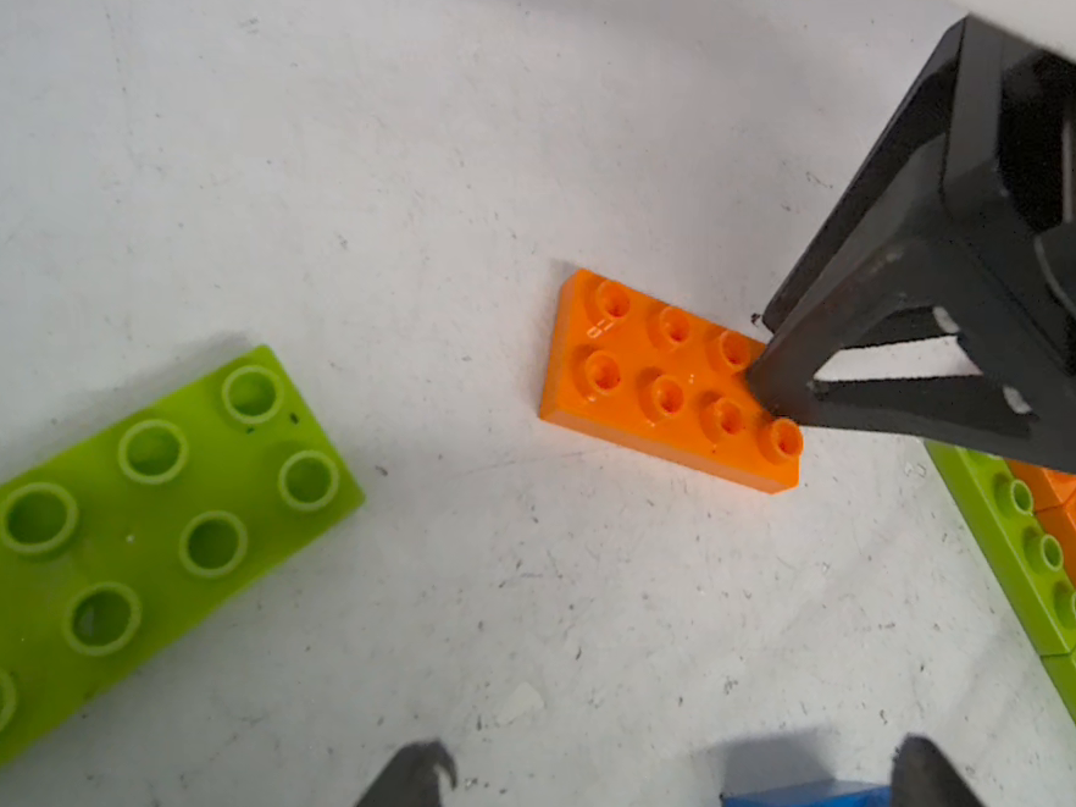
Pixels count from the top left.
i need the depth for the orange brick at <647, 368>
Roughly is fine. Around 18 cm
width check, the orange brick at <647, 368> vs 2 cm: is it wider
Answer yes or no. Yes
